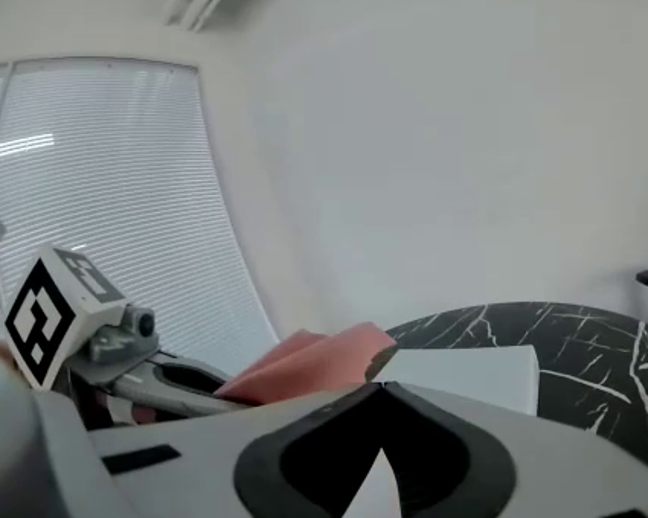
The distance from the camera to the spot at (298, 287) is 4.5 feet.
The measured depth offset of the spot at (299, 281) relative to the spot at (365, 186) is 1.3 feet.
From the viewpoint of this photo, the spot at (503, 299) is 2.2 feet away.
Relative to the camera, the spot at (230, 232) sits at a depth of 4.0 feet.
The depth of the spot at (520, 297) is 2.1 feet.
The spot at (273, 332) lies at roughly 4.1 feet from the camera.
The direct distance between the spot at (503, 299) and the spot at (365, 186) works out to 2.4 feet.
